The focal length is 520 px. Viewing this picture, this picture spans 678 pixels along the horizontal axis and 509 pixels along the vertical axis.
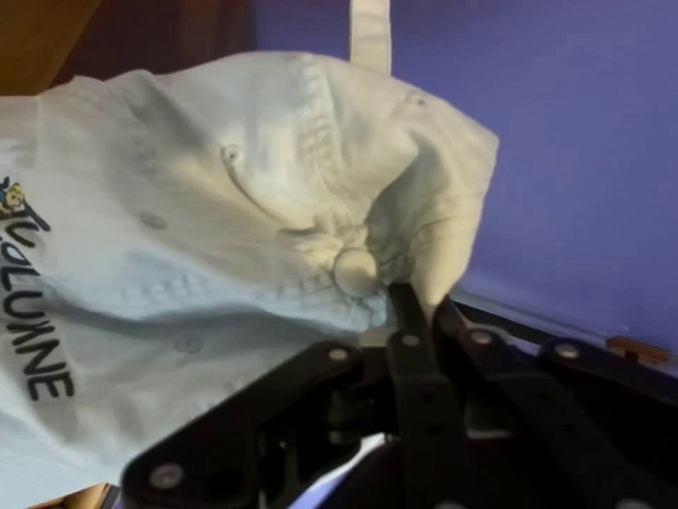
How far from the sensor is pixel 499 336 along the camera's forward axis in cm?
13.1

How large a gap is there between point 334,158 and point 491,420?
0.092 m

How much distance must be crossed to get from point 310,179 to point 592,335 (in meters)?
0.957

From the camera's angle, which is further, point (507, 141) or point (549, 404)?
point (507, 141)

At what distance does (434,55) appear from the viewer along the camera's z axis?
59.0 cm

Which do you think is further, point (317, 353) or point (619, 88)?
point (619, 88)

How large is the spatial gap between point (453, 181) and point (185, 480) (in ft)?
0.365

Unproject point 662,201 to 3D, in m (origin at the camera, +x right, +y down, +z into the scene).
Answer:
(0.419, -0.069, 0.689)

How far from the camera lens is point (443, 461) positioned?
0.079m

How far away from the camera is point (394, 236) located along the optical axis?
0.168 m

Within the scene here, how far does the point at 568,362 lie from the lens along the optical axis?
4.61 inches

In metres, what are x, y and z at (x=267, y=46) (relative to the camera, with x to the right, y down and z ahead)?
(-0.072, -0.207, 0.515)

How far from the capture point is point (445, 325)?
5.43 inches

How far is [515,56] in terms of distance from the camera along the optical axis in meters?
0.575

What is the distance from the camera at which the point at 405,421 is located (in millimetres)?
90

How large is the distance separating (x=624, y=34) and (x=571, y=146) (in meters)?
0.146

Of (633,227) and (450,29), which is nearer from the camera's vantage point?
(450,29)
